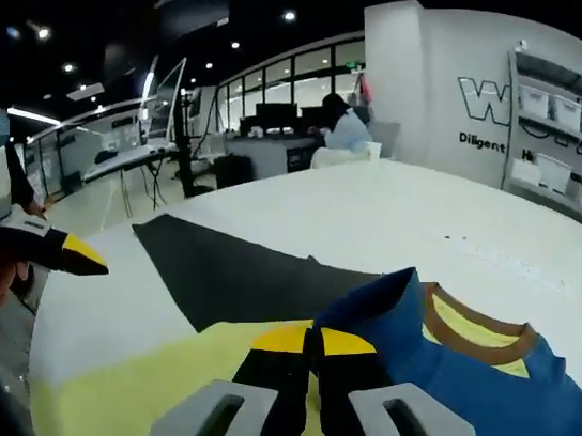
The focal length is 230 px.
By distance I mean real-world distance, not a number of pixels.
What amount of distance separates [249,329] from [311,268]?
0.335 feet

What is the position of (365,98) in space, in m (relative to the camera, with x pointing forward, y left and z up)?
(2.174, -0.799, 1.338)

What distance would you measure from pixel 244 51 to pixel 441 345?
18.439 feet

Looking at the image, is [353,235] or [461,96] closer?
[353,235]

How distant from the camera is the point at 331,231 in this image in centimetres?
32.4

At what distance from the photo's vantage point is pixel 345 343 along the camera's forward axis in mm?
84

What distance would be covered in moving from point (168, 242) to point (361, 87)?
252.5 centimetres

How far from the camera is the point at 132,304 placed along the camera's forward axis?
187 millimetres

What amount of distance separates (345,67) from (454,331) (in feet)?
12.762

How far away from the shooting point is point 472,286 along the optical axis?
184 mm

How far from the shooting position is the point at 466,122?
1.648m

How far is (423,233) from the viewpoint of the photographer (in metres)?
0.304

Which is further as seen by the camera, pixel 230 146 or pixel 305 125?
pixel 230 146

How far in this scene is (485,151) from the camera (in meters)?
1.584

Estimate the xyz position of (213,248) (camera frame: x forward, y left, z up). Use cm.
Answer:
(29.1, 10.5, -4.0)

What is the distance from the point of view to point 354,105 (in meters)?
2.211

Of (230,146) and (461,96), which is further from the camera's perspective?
(230,146)
